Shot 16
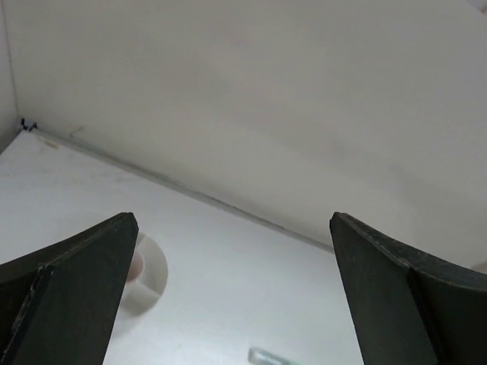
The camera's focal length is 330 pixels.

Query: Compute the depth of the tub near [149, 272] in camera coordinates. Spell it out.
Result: Fifty-two centimetres
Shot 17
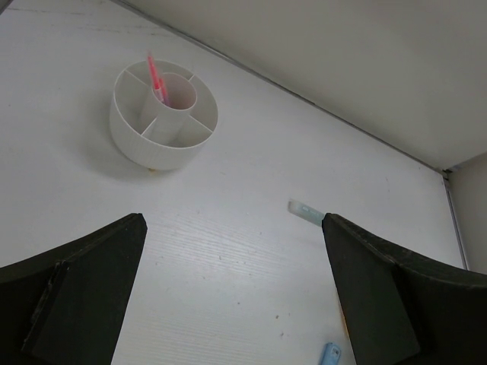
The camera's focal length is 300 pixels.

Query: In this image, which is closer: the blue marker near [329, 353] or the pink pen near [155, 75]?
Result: The pink pen
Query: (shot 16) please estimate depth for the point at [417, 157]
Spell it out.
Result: Sixty-two centimetres
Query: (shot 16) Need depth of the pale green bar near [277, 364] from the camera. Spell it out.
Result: Sixty centimetres
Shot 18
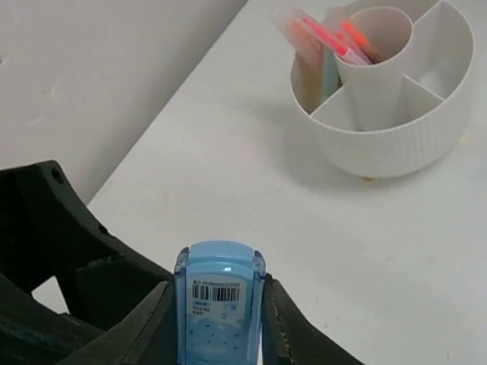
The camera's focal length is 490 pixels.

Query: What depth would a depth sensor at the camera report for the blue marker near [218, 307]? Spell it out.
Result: Fourteen centimetres
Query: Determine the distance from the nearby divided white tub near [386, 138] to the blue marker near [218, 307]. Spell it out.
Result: Twenty-eight centimetres
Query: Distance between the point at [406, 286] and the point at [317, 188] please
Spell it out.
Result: Thirteen centimetres
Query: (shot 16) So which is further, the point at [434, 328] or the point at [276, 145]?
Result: The point at [276, 145]
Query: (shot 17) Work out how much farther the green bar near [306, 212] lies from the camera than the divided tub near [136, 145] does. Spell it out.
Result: Eighteen centimetres
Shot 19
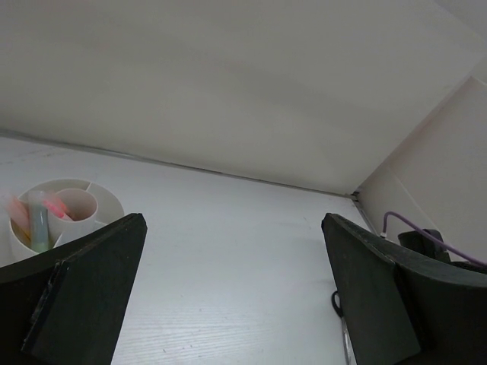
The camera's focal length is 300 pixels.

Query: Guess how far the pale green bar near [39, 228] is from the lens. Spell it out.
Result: Forty centimetres
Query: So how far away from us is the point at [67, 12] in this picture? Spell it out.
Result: Forty-eight centimetres
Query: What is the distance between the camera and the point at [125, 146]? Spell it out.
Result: Seventy centimetres
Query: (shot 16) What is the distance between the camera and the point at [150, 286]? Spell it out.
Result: Fifty-one centimetres
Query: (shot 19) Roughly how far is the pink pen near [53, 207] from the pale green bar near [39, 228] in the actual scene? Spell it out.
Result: Four centimetres
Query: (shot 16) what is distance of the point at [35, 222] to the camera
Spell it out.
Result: Fifty-six centimetres
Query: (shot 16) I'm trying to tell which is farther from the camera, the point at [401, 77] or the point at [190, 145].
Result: The point at [190, 145]
